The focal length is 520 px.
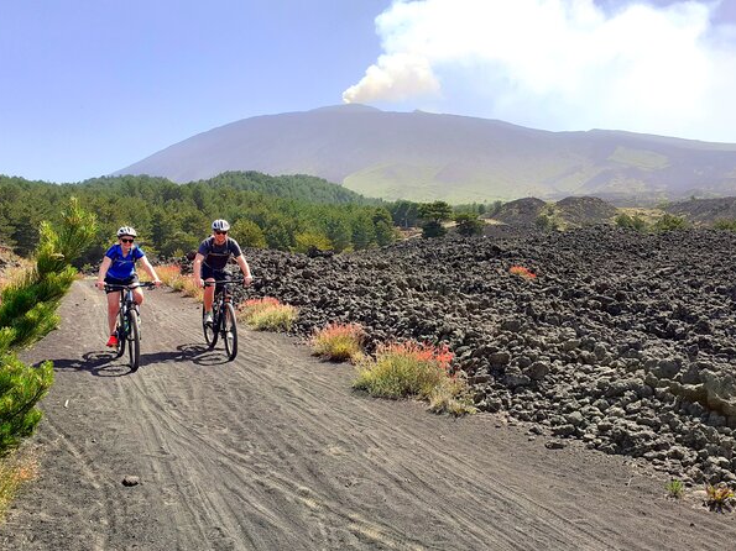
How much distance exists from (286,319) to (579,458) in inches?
303

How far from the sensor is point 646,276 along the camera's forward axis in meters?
17.7

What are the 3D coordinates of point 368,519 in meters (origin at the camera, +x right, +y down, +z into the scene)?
(0.00, 2.06, 4.41)

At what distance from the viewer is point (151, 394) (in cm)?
717

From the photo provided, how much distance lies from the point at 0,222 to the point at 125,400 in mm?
66241

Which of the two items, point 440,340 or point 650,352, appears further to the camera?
point 440,340

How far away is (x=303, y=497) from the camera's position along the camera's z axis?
470 cm

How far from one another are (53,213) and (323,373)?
8205cm

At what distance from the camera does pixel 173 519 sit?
428cm

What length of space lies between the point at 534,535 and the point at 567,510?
607 millimetres

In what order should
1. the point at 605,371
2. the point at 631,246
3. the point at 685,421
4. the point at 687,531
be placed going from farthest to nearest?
the point at 631,246, the point at 605,371, the point at 685,421, the point at 687,531

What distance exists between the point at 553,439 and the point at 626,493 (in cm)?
127

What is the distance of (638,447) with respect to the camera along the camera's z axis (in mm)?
5910

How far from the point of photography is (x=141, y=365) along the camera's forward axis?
8.65m

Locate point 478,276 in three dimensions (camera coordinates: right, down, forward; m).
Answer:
(3.69, 0.02, 17.67)

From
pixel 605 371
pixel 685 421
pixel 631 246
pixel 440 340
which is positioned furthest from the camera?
pixel 631 246

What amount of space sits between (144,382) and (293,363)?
8.38 ft

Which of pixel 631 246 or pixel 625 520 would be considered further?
pixel 631 246

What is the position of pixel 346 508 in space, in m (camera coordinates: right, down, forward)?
(-0.18, 2.03, 4.56)

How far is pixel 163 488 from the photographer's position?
4.75 metres

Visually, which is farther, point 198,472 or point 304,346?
point 304,346

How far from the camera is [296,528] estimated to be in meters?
4.24

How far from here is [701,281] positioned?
16.3 meters
